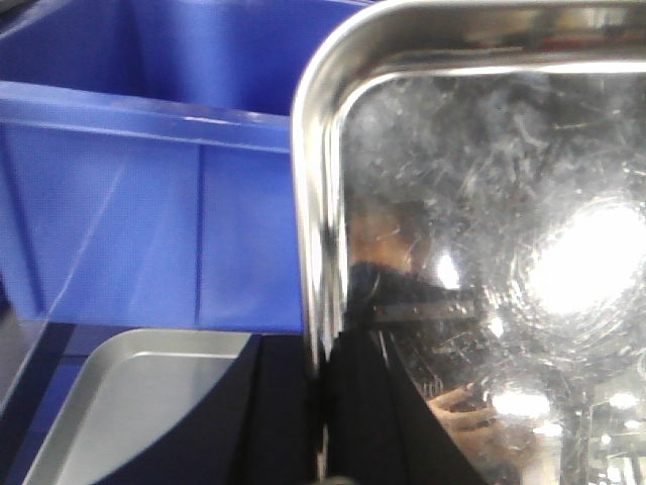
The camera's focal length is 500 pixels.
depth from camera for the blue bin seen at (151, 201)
283 mm

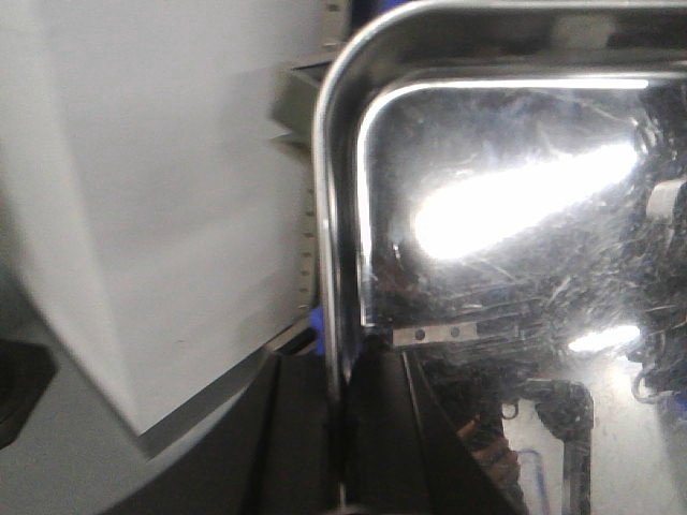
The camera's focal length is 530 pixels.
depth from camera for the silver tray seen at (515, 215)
146 mm

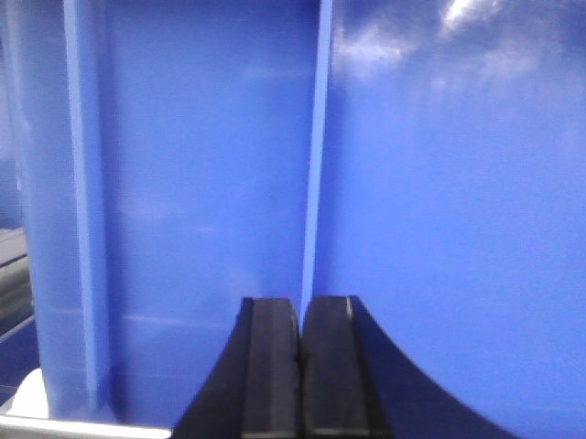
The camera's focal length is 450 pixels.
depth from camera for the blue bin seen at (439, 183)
140 mm

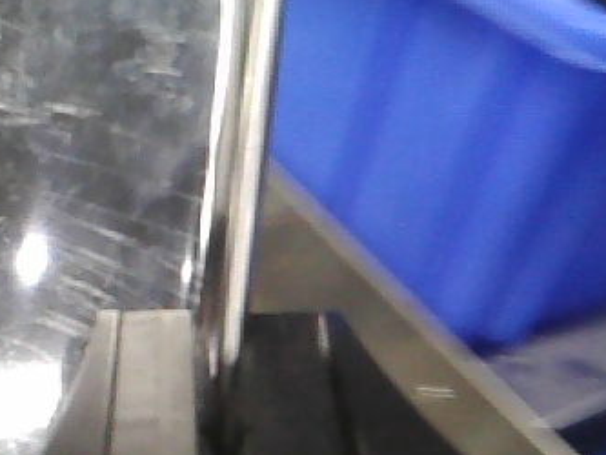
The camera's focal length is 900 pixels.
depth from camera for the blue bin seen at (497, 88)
369 mm

